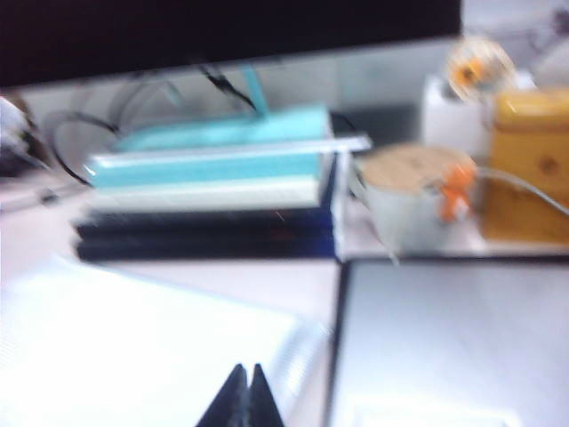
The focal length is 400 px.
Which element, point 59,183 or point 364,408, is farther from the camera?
point 59,183

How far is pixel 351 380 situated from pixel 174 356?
0.140 m

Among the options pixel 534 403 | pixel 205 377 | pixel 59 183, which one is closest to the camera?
pixel 534 403

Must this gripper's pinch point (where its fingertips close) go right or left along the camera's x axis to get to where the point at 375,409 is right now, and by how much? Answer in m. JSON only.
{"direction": "right", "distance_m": 0.057}

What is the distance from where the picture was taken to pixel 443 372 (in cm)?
24.1

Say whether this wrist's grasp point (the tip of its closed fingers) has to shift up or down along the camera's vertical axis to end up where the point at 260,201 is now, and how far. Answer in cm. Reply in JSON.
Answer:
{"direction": "up", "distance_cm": 4.8}

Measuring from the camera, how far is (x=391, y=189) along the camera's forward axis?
35.4cm

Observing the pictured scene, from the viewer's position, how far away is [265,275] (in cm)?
38.8

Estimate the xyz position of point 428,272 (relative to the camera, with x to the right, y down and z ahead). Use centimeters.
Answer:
(10.9, 4.8, 32.0)

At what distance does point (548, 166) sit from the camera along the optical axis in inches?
13.51

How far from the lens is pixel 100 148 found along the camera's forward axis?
2.233 feet

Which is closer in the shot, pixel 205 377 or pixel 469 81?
pixel 205 377

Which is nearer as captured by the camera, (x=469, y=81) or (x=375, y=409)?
(x=375, y=409)

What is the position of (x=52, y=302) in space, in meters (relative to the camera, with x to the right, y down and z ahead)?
(-0.228, 0.087, 0.389)

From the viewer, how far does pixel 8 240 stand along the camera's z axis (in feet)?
1.720

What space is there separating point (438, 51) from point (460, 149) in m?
0.198

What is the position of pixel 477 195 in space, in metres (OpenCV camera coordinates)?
(0.188, -0.017, 0.405)

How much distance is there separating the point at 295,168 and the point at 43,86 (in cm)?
30.7

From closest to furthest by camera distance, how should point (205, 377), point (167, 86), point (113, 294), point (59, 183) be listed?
point (205, 377), point (113, 294), point (167, 86), point (59, 183)

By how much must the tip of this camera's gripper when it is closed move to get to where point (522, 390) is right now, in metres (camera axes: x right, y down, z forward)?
(0.138, 0.061, 0.129)

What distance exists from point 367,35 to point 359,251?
0.212 m

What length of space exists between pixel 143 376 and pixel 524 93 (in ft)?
1.273

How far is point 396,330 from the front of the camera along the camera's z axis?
0.274 m

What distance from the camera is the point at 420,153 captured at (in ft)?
1.315

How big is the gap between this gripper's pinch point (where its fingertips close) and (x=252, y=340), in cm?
22.8

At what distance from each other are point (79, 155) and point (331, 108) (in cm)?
43.5

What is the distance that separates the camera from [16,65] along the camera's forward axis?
451 millimetres
